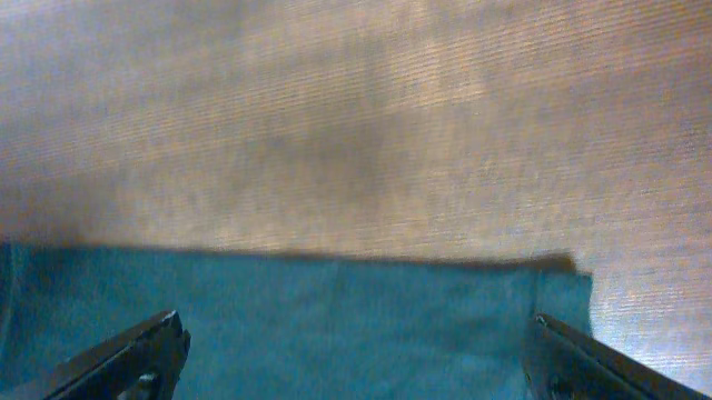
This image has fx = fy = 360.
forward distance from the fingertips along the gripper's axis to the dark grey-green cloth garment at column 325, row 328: 7 cm
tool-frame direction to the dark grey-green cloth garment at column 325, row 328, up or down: down
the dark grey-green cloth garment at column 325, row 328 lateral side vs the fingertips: left
